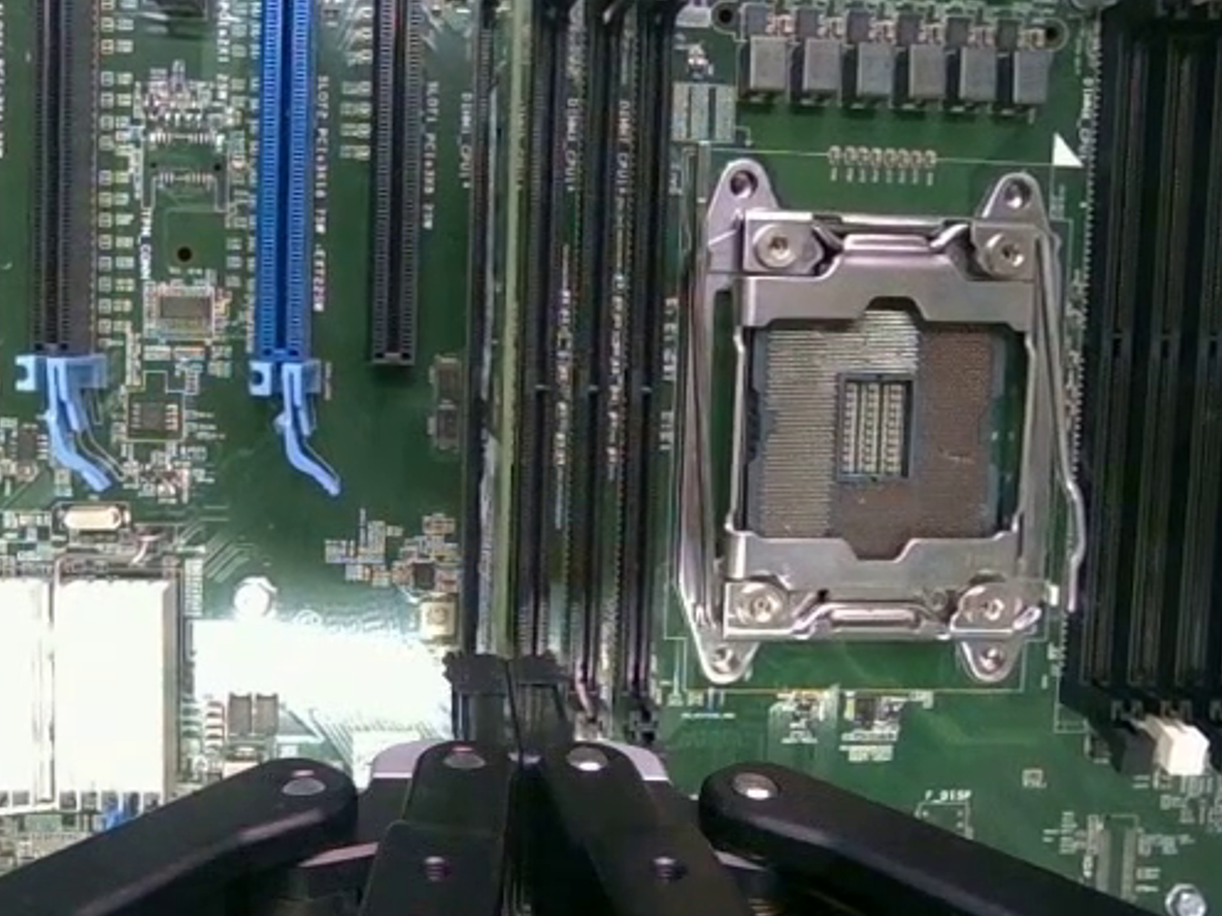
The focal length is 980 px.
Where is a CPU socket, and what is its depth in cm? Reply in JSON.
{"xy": [877, 425], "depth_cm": 19.1}
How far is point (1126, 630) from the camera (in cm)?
19.5
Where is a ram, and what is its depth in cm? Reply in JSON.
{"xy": [514, 337], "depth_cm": 18.7}
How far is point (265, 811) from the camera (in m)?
0.095
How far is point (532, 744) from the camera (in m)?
0.122
